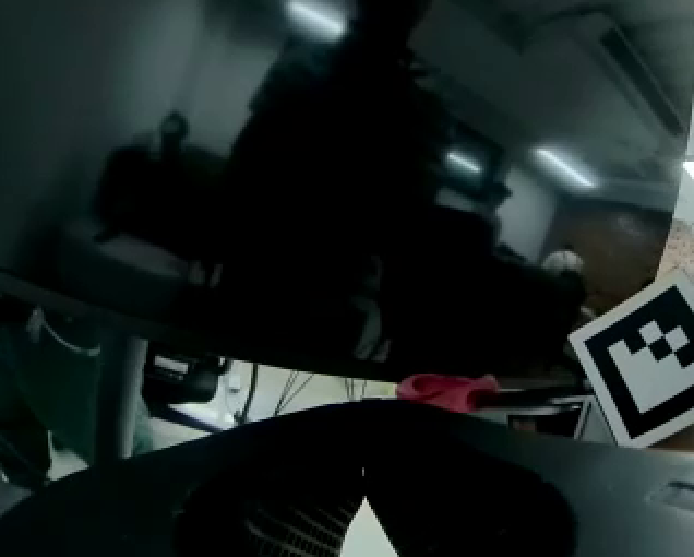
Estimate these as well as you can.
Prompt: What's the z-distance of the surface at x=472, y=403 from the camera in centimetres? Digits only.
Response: 21.6

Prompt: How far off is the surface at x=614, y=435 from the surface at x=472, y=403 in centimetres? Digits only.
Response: 10.4

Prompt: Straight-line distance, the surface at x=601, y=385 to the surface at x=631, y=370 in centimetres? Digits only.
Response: 1.6

